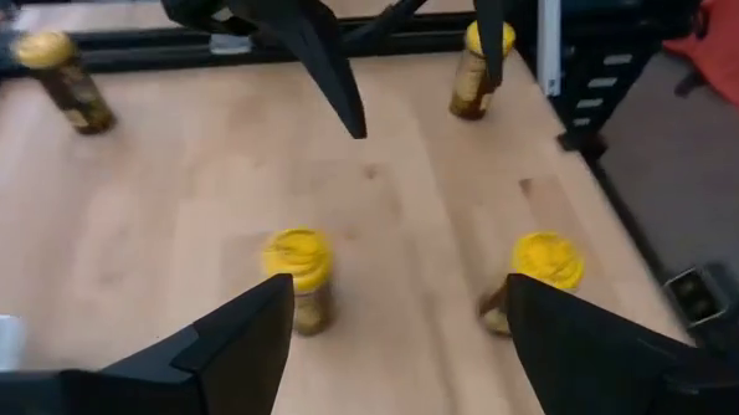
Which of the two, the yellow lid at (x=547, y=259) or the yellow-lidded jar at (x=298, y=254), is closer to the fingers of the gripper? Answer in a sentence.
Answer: Of the yellow-lidded jar at (x=298, y=254) and the yellow lid at (x=547, y=259), the fingertips are closer to the yellow-lidded jar.
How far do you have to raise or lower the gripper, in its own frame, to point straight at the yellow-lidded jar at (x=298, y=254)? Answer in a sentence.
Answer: The up/down offset of the yellow-lidded jar at (x=298, y=254) from the tool axis, in the tool frame, is 5.5 cm down.
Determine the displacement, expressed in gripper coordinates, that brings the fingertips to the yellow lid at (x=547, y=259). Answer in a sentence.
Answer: In gripper coordinates, the offset from the fingertips to the yellow lid at (x=547, y=259) is 11.9 cm right, 6.0 cm down and 15.8 cm forward.
